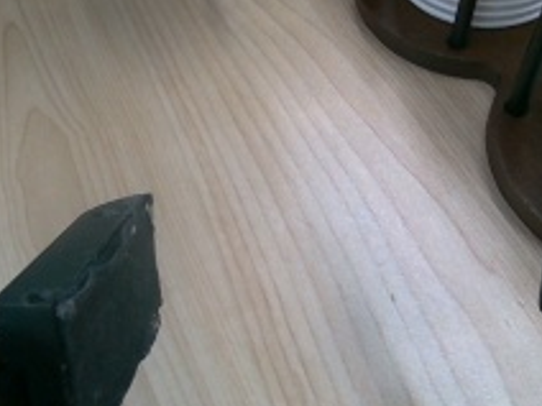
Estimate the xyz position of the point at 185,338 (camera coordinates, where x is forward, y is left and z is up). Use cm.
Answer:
(18.3, 2.7, -4.4)

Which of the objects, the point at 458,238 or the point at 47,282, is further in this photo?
the point at 458,238

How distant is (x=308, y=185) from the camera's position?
205 millimetres

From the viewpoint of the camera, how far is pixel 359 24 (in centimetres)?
24.3

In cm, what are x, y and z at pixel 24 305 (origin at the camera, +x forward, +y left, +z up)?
(6.4, 2.7, -1.1)

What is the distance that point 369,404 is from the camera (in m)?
0.165

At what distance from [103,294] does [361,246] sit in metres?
0.128

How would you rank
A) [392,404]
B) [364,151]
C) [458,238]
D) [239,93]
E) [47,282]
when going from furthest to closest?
[239,93] → [364,151] → [458,238] → [392,404] → [47,282]

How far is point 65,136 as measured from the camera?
0.760 ft

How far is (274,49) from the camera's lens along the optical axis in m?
0.241

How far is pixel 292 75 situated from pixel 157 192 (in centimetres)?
7.5

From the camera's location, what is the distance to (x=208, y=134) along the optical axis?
0.732ft

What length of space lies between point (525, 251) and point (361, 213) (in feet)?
0.186

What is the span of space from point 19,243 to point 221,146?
0.269ft

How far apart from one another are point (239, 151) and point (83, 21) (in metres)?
0.110

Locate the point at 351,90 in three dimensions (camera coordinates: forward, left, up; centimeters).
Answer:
(22.5, -3.3, 4.6)

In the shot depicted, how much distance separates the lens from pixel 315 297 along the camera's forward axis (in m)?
0.184

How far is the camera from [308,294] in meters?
0.185

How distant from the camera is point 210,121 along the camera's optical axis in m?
0.226

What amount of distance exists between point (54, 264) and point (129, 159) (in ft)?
0.499

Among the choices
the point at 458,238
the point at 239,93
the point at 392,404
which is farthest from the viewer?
the point at 239,93

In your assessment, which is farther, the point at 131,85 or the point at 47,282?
the point at 131,85
